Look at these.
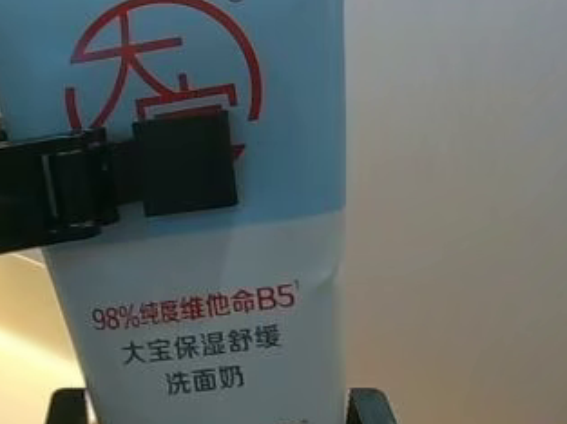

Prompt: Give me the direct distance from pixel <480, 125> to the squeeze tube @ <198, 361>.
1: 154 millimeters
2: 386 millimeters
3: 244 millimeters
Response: 2

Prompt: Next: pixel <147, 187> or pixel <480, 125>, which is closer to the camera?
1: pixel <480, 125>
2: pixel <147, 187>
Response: 2

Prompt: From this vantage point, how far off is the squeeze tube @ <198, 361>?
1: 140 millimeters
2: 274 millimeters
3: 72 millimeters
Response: 1

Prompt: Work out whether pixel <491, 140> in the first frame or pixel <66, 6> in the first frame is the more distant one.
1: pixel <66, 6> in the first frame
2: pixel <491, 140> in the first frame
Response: 2

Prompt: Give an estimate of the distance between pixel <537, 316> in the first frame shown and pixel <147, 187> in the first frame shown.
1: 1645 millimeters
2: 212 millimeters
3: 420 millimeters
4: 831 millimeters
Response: 3

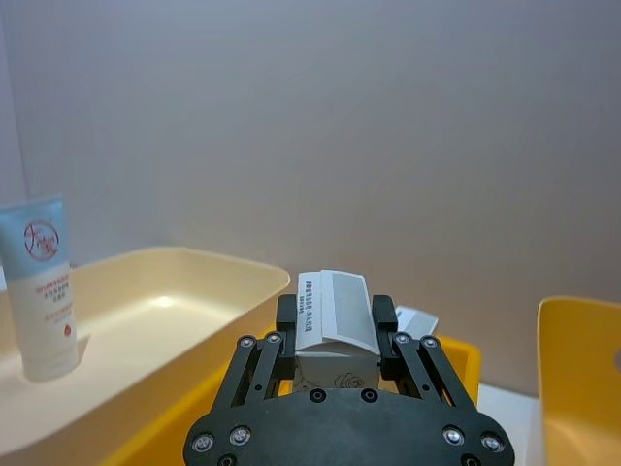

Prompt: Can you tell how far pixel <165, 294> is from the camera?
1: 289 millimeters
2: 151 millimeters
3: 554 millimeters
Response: 3

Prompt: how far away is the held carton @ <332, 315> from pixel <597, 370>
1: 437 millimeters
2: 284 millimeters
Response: 2

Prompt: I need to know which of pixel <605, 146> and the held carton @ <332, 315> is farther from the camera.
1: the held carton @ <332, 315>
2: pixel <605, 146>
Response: 2

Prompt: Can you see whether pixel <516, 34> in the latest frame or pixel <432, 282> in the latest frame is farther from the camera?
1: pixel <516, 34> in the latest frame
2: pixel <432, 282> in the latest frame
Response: 2

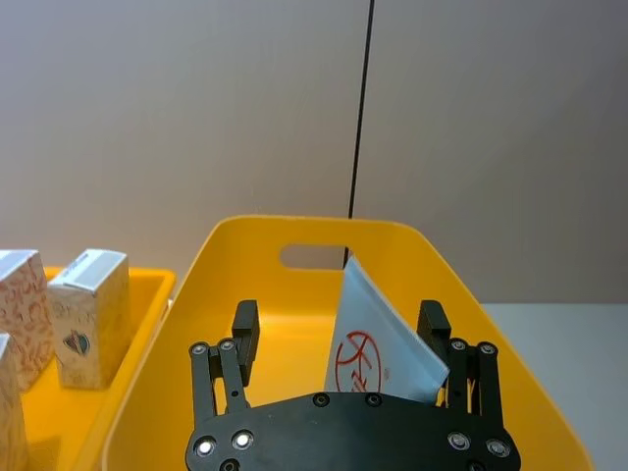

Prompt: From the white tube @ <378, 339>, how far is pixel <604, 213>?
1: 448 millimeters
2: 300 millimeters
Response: 1

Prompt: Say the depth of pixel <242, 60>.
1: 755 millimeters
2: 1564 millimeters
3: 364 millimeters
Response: 3

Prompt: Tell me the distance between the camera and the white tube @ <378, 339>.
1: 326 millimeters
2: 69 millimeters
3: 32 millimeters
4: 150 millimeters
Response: 4

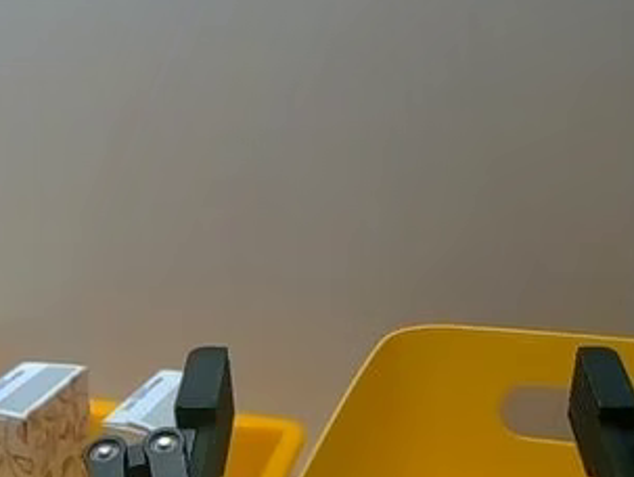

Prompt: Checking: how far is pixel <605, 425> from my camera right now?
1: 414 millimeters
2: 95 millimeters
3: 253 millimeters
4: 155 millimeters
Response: 4

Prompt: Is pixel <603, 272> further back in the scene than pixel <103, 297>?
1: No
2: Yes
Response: 1

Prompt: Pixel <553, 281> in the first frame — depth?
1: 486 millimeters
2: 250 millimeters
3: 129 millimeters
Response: 1

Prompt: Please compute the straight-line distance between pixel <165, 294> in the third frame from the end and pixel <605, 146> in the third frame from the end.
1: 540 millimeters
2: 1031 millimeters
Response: 1

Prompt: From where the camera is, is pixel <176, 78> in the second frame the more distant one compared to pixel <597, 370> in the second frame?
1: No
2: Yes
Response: 2

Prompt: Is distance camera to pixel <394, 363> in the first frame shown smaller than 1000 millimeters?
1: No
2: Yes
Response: 2

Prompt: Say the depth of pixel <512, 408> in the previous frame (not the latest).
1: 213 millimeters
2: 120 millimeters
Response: 1

